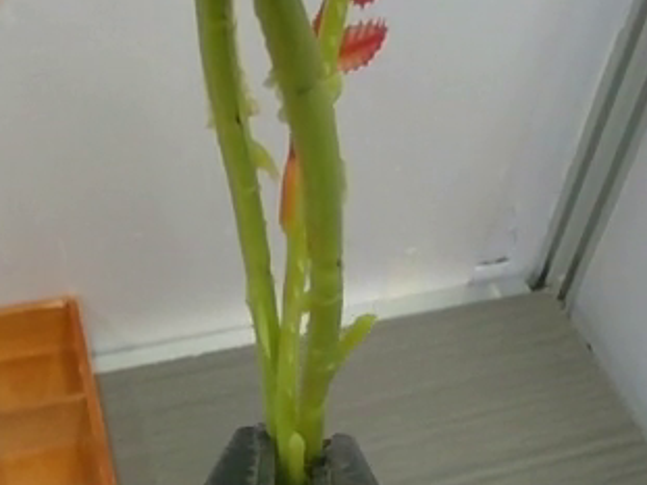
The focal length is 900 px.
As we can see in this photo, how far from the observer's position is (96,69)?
50.6cm

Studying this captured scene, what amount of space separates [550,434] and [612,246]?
0.154m

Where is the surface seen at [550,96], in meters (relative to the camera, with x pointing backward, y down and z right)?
(-0.628, -0.097, 0.153)

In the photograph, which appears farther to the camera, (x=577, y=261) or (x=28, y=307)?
(x=577, y=261)

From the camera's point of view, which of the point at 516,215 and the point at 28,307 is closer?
the point at 28,307

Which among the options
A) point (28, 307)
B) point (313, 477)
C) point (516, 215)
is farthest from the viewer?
point (516, 215)

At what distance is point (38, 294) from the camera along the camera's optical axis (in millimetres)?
600

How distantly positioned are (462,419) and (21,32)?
0.372 metres

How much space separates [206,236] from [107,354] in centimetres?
11.5

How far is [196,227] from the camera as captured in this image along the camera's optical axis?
60.4 centimetres

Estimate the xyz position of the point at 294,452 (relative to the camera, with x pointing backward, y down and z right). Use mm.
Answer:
(-130, 31, -4)

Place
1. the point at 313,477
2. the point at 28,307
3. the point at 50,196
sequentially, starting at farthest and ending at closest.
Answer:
the point at 28,307
the point at 50,196
the point at 313,477

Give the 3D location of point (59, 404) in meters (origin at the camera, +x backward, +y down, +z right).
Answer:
(-0.544, 0.100, -0.163)

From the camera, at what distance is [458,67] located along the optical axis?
0.586 metres

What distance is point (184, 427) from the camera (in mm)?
597

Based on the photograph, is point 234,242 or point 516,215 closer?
point 234,242

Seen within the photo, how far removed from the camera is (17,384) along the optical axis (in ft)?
1.897

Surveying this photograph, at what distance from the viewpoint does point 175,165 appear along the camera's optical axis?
567 mm

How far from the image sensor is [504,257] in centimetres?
72.6

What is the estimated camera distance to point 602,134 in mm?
647

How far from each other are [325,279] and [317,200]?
12 millimetres

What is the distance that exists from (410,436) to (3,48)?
0.349 m

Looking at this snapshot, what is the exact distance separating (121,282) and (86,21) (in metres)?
0.193
